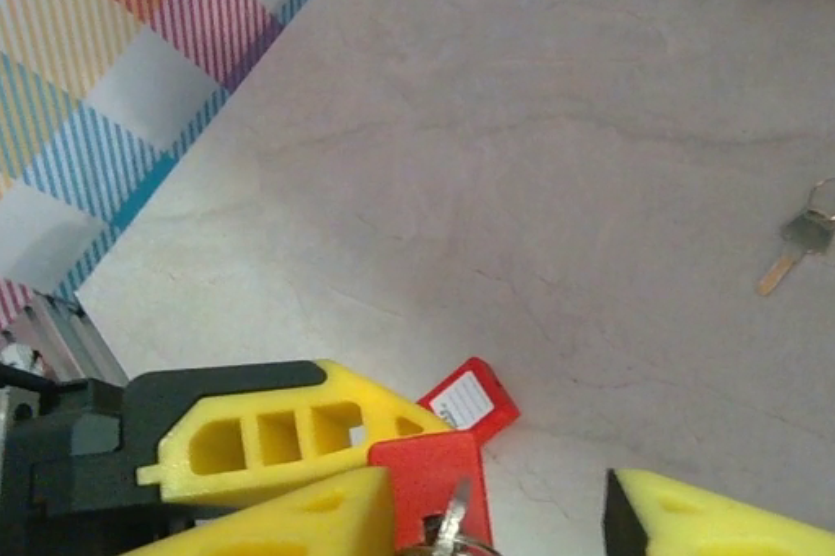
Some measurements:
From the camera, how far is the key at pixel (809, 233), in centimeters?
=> 32.4
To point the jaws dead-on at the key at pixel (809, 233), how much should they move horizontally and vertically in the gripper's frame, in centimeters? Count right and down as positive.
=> 15.9, 5.8
